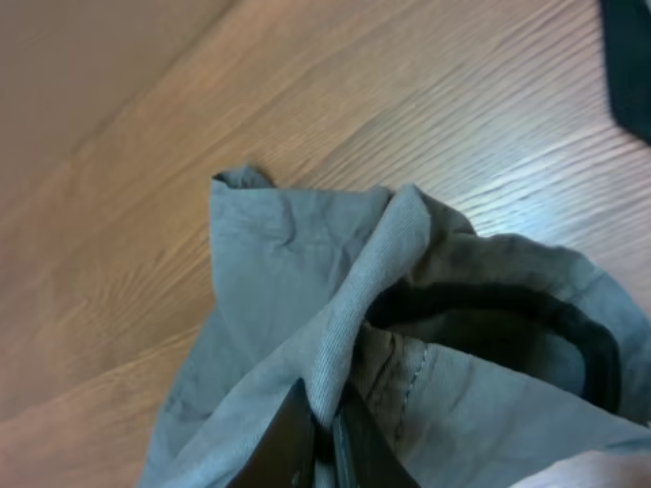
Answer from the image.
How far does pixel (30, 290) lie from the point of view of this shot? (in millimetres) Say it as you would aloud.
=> seven hundred seventy-four millimetres
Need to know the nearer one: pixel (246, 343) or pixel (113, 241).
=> pixel (246, 343)
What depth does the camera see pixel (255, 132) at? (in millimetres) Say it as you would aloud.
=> five hundred fifty-six millimetres
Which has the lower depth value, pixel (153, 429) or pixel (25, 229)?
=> pixel (153, 429)
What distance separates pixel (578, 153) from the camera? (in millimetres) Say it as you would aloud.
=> three hundred eighty-two millimetres
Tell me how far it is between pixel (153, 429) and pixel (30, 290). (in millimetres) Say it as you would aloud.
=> three hundred eighty-eight millimetres
